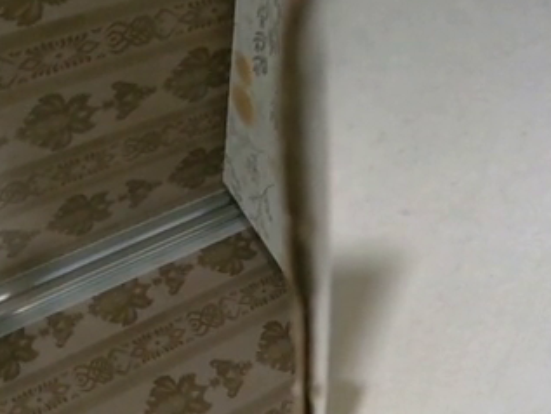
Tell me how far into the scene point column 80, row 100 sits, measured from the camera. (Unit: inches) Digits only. 23.6
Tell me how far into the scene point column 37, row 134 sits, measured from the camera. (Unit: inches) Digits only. 23.7
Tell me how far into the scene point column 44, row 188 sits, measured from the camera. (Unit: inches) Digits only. 25.9
